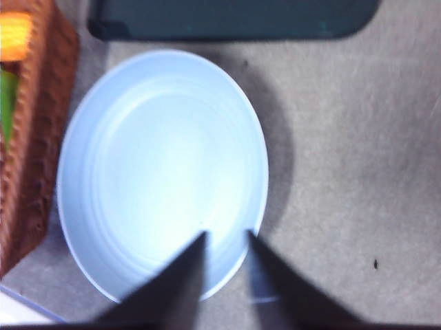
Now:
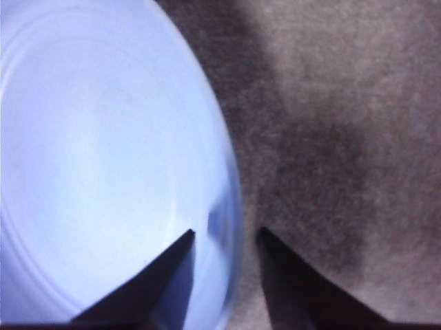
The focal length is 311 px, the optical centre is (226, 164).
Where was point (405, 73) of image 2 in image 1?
[342, 106]
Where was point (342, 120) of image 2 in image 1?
[316, 129]
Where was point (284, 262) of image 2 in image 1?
on the gripper
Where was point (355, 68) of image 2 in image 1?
[320, 105]
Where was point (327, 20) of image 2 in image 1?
[306, 85]
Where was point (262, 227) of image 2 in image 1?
moved
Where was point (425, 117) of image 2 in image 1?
[353, 125]
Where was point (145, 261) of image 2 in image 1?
[203, 223]
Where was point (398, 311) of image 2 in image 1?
[352, 227]
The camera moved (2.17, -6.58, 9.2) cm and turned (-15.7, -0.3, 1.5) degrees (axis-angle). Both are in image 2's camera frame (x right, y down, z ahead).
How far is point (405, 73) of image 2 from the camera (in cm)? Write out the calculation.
Match in image 1: (342, 106)
Lens distortion: small
Corrected for the turn = (342, 106) rotated by (15.7, 0.3, -1.5) degrees = (352, 7)
Disparity in y = 7 - 73 = -66 px
Pixels from centre = 7 - 164 = -157 px
Depth = (focal length · move down - pixels from centre · move ahead) / disparity = (311 · (-6.58) - (-157) · 9.2) / (-66) = (-2046.38 - (-1444.4)) / (-66) = -601.98 / (-66) = 9.1 cm
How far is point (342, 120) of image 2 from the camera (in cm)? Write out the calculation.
Match in image 1: (316, 129)
Lens distortion: small
Corrected for the turn = (316, 129) rotated by (15.7, 0.3, -1.5) degrees = (322, 35)
Disparity in y = 35 - 120 = -85 px
Pixels from centre = 35 - 164 = -129 px
Depth = (focal length · move down - pixels from centre · move ahead) / disparity = (311 · (-6.58) - (-129) · 9.2) / (-85) = (-2046.38 - (-1186.8)) / (-85) = -859.58 / (-85) = 10.1 cm
